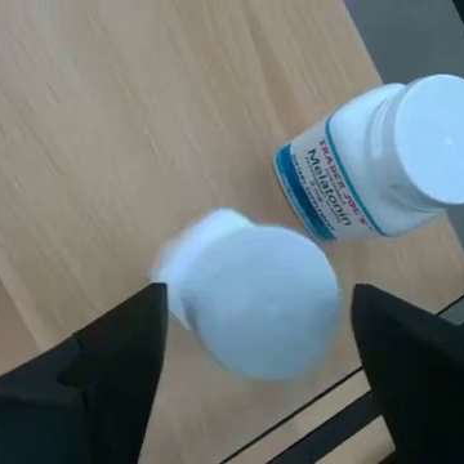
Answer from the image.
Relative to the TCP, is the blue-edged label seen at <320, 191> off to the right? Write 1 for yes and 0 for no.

1

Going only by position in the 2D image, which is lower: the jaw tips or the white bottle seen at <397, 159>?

the jaw tips

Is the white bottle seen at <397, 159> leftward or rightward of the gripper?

right

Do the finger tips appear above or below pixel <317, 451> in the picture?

above

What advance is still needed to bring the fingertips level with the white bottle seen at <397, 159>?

about 2.2 cm

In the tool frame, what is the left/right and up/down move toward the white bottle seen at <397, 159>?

3.9 cm right / 3.4 cm up

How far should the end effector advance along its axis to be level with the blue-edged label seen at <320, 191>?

about 6.4 cm

